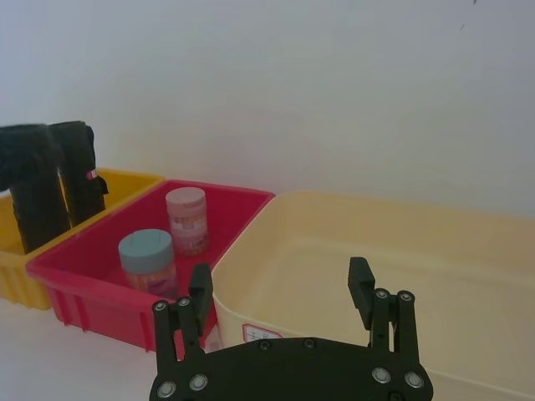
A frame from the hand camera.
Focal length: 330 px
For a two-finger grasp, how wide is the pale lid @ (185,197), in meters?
Around 0.047 meters across.
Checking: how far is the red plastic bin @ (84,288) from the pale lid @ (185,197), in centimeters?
Roughly 16.4 centimeters in a straight line.
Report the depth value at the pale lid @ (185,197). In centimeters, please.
It's about 40.9 centimeters away.
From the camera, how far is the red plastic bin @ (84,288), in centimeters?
Close to 27.6 centimeters.
